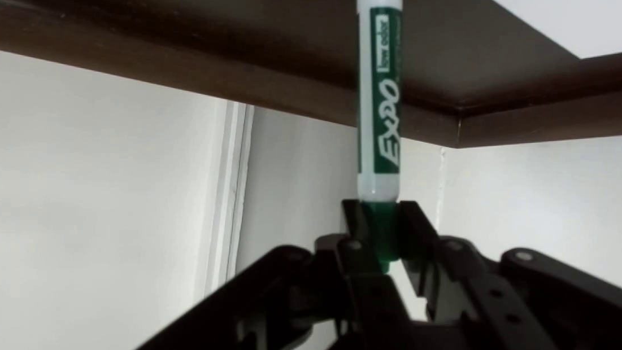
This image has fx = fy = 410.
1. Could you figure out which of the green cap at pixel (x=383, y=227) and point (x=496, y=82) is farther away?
point (x=496, y=82)
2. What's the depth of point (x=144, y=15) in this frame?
243 mm
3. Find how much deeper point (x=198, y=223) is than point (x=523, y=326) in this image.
1171 mm
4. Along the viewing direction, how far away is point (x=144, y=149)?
1225 mm
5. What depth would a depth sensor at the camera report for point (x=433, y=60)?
267 mm
